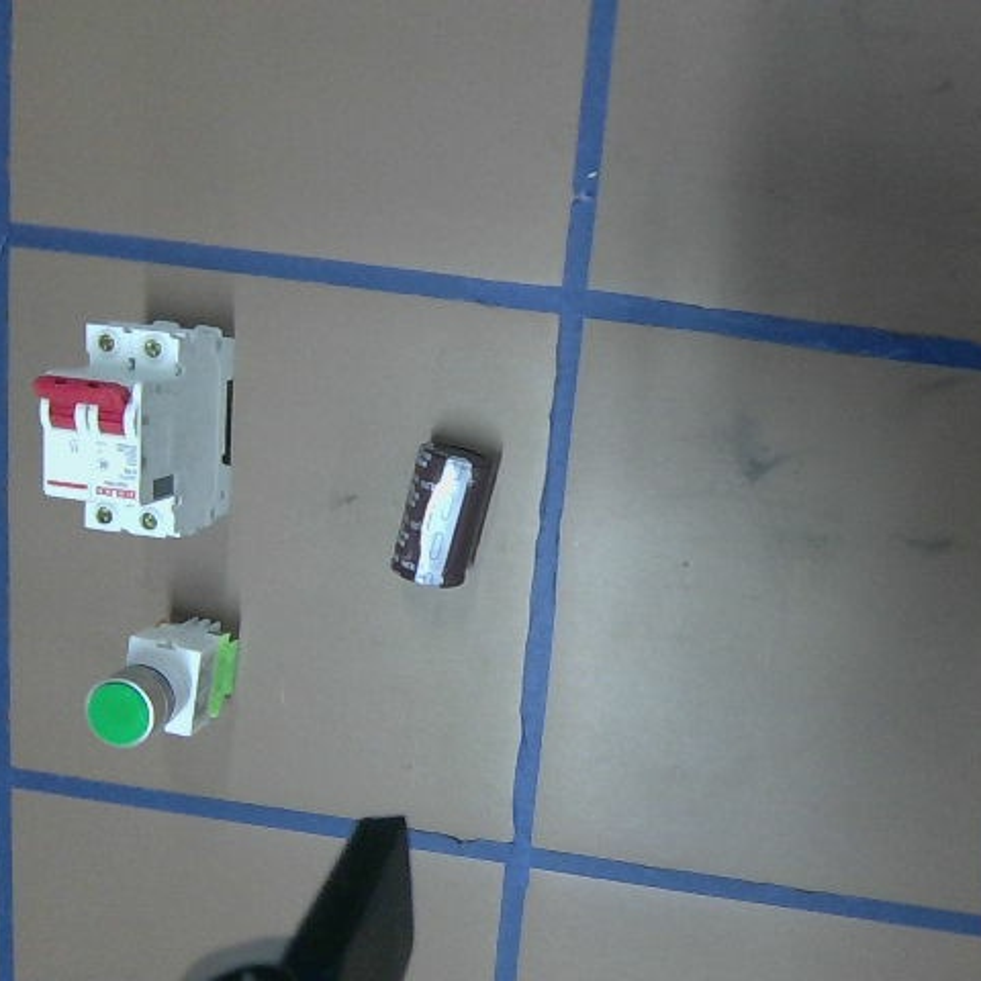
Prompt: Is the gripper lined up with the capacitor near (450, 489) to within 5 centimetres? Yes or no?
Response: no

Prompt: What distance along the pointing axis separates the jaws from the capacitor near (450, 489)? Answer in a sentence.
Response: The approach depth from the fingertips to the capacitor near (450, 489) is about 20.1 centimetres.

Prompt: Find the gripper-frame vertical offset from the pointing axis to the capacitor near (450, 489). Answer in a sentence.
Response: In gripper coordinates, the vertical correction needed to align with the capacitor near (450, 489) is 3.8 centimetres up.

